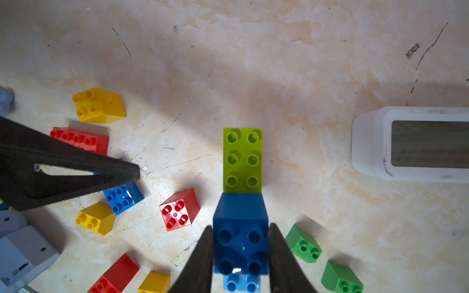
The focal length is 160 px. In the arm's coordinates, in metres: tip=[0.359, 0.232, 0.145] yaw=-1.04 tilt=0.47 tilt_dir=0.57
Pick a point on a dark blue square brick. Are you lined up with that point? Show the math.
Dark blue square brick: at (240, 233)
Spot straight below the gripper: (237, 237)
Error right in the picture: about 0.002 m
Error up in the picture: about 0.006 m
Picture right, in the arm's axes = (cos(yaw), sin(yaw)) = (cos(-1.04), sin(-1.04)) = (0.506, -0.862)
Picture up, in the arm's axes = (-sin(yaw), cos(yaw)) = (0.862, 0.506)
Move = error right * picture right + error up * picture up = 0.002 * (0.506, -0.862) + 0.006 * (0.862, 0.506) = (0.006, 0.001) m
Goal = tip + move = (0.359, 0.232) + (0.006, 0.001) = (0.365, 0.233) m
Distance to move = sqrt(0.006^2 + 0.001^2) = 0.006 m
Lined up (within 0.02 m)? 0.006 < 0.02, so yes
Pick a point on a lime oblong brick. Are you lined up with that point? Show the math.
Lime oblong brick: at (242, 160)
Spot straight below the gripper: (237, 237)
Error right in the picture: about 0.004 m
Error up in the picture: about 0.039 m
Picture right, in the arm's axes = (cos(yaw), sin(yaw)) = (cos(-1.04), sin(-1.04)) = (0.506, -0.862)
Picture up, in the arm's axes = (-sin(yaw), cos(yaw)) = (0.862, 0.506)
Move = error right * picture right + error up * picture up = 0.004 * (0.506, -0.862) + 0.039 * (0.862, 0.506) = (0.036, 0.016) m
Goal = tip + move = (0.359, 0.232) + (0.036, 0.016) = (0.395, 0.248) m
Distance to move = sqrt(0.036^2 + 0.016^2) = 0.039 m
Lined up (within 0.02 m)? 0.039 >= 0.02, so no
